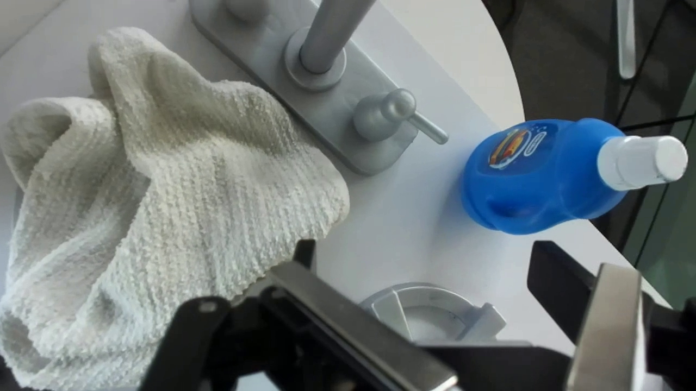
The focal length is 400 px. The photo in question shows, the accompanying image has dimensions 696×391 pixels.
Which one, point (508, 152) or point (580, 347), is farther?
point (508, 152)

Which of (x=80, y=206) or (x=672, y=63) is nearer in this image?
(x=80, y=206)

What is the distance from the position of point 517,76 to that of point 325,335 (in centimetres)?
177.7

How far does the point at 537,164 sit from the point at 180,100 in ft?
0.633

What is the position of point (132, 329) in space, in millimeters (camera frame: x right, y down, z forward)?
(-104, 63, 191)

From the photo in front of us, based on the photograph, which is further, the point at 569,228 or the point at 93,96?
the point at 569,228

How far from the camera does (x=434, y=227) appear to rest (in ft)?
0.905

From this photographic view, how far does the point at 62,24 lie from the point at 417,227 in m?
0.239

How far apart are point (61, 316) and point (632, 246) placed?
67.22 inches

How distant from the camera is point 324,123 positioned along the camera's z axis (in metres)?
0.241

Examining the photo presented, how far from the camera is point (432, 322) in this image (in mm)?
270

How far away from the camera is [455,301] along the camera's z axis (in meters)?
0.268

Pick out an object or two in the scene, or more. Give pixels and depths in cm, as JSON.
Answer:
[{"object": "counter", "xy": [392, 233], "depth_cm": 26.8}]

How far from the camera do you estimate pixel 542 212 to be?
0.205m

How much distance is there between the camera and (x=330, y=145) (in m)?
0.245

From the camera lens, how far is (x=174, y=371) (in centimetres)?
7.9

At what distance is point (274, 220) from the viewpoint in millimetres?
202

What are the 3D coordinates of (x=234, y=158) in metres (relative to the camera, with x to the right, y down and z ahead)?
(-0.064, -0.022, 0.220)
